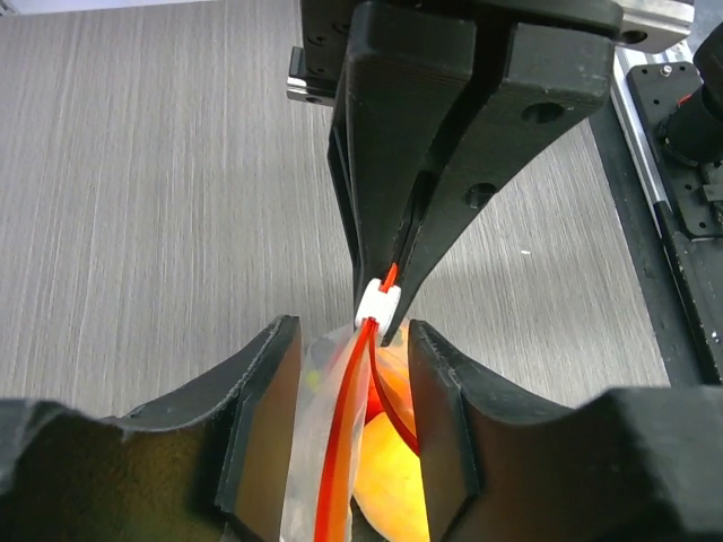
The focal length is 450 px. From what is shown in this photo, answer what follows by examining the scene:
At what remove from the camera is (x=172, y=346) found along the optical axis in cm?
38.5

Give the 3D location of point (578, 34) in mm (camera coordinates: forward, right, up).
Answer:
(82, 40, 45)

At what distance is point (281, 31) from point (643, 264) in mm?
456

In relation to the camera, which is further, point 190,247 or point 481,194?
point 190,247

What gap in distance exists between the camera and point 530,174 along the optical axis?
1.435 ft

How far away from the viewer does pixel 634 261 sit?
411 mm

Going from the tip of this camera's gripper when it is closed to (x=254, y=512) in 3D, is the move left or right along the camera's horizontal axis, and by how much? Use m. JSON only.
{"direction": "left", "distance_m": 0.017}

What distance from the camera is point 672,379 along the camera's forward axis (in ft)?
1.224

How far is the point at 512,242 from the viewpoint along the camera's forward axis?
1.354 feet

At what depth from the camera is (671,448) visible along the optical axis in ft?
0.106

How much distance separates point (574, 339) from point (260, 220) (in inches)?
11.96

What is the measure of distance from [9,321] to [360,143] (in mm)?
436

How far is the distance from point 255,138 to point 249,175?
0.146ft

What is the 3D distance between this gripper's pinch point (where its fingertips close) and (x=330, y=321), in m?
0.243

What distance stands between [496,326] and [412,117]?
0.321 meters

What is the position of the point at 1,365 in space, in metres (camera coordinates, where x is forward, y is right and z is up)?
(0.381, -0.314, -0.080)

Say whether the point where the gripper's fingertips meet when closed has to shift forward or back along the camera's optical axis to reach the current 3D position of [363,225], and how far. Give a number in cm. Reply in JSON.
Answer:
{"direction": "back", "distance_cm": 2.0}

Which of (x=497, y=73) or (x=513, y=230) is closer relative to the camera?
(x=497, y=73)

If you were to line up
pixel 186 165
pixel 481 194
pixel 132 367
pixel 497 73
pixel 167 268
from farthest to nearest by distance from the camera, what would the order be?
1. pixel 186 165
2. pixel 167 268
3. pixel 132 367
4. pixel 481 194
5. pixel 497 73

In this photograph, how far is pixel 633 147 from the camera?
448 millimetres

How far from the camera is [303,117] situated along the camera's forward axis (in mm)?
464

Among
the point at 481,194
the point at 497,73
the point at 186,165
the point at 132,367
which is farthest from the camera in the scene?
the point at 186,165

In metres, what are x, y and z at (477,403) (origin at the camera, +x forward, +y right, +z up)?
(0.077, 0.020, -0.023)

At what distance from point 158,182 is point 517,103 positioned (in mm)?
428

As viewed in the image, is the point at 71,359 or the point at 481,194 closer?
the point at 481,194

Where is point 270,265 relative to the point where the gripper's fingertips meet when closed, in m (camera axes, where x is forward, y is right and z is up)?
(0.259, -0.081, 0.025)

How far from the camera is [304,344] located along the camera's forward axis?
383 millimetres
